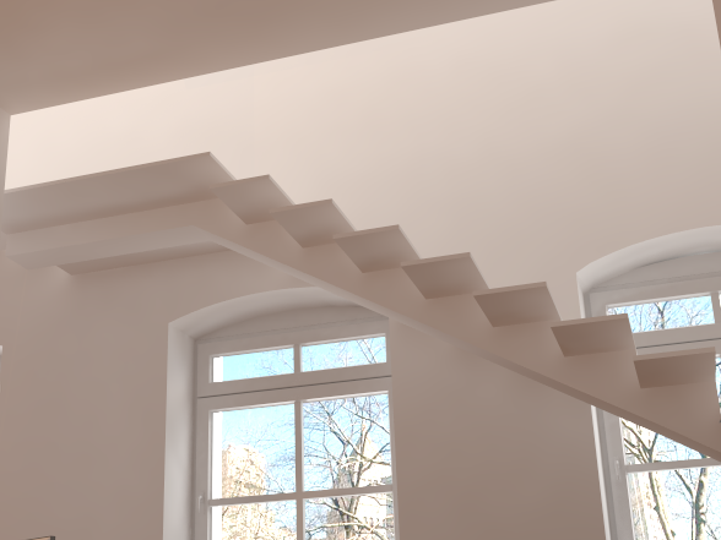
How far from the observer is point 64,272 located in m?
6.52

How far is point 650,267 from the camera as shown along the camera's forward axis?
583 centimetres

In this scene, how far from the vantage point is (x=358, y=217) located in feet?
19.9

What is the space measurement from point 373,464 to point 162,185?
314 centimetres

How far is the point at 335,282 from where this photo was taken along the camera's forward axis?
17.1 feet

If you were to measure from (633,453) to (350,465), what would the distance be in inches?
77.2

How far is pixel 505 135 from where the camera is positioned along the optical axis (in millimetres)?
5955

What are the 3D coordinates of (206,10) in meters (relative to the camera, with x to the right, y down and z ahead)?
(-0.66, -1.12, 4.69)

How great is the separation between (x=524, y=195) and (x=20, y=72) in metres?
2.63

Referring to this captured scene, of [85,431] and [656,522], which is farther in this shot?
[656,522]

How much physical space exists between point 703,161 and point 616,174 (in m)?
0.43

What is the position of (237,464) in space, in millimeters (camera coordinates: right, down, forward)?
(-918, 1452, 8037)

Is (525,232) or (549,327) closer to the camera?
(549,327)

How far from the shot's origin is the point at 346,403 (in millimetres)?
7947

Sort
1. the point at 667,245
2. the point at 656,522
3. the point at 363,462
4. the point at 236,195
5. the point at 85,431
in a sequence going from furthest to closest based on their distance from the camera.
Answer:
the point at 363,462 > the point at 656,522 > the point at 85,431 > the point at 667,245 > the point at 236,195

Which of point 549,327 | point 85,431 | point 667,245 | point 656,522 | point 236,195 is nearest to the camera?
point 549,327

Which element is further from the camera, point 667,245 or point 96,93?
point 667,245

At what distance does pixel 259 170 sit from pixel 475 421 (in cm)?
199

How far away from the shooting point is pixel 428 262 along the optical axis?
4.61 m

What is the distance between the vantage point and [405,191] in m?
6.02

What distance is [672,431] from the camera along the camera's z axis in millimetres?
4539

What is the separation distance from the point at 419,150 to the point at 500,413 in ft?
5.15

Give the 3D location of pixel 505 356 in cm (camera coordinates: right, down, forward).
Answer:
(64, 39, 483)
